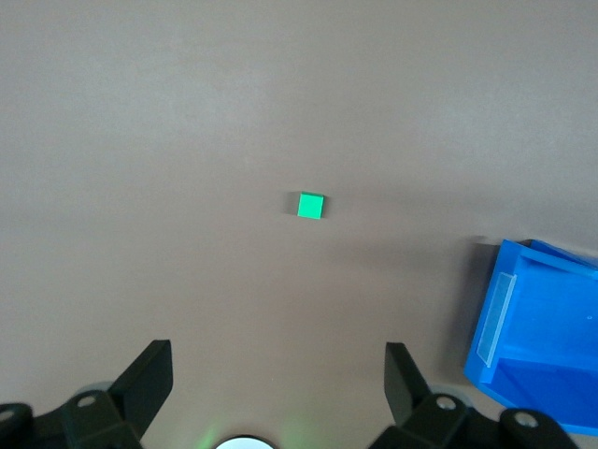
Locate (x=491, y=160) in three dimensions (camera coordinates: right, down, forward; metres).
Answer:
(0.297, -0.106, 0.561)

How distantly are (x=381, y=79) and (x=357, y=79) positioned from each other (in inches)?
1.42

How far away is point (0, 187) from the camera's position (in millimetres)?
588

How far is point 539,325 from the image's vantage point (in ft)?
2.043

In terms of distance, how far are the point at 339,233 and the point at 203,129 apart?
0.271 metres

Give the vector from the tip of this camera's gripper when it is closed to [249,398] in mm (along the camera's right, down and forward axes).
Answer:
(-87, 251, 503)

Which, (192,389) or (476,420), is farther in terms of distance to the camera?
(192,389)

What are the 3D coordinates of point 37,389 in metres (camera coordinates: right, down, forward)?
(-0.494, 0.301, 0.672)

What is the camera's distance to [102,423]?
9.5 cm

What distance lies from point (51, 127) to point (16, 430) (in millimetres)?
608

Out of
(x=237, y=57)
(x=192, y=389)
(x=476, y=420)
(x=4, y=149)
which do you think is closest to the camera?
(x=476, y=420)

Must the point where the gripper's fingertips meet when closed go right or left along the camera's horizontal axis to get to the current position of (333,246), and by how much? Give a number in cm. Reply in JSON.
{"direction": "right", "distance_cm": 6.2}

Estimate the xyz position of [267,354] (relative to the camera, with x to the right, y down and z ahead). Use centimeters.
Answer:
(-6.1, 22.4, 64.5)

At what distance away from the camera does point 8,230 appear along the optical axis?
0.604 m

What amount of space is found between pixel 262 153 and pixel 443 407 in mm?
504

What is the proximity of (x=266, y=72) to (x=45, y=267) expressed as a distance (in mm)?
497

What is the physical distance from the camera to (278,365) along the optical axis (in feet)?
2.133

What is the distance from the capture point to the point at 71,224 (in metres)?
0.600

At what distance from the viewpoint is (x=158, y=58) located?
1.771 ft

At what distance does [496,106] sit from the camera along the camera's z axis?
1.782ft

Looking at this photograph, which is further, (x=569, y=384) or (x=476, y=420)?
(x=569, y=384)

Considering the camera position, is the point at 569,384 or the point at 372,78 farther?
the point at 569,384

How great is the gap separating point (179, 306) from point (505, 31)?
667 millimetres

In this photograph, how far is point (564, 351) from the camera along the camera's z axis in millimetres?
633

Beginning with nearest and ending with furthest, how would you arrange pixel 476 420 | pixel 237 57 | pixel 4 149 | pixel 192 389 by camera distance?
pixel 476 420 < pixel 237 57 < pixel 4 149 < pixel 192 389

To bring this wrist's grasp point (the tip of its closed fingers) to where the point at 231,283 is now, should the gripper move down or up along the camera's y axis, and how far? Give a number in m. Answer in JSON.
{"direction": "down", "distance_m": 0.032}

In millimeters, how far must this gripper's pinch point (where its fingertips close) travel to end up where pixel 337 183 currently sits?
437
